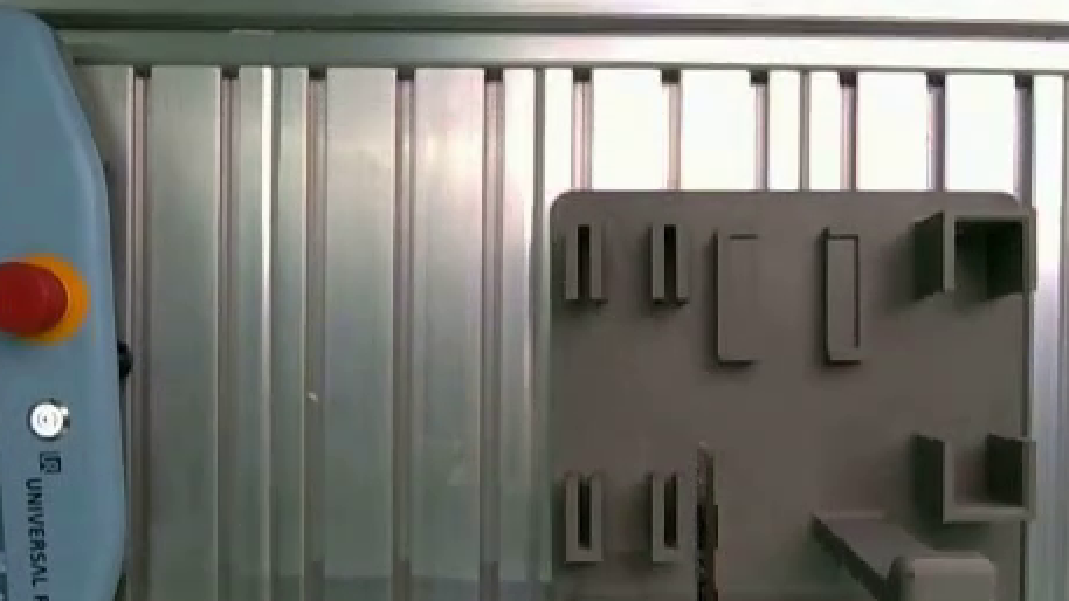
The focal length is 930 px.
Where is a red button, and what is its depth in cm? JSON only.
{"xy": [22, 298], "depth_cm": 35.8}
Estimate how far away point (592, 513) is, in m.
0.387
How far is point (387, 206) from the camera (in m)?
0.412
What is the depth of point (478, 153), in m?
0.413
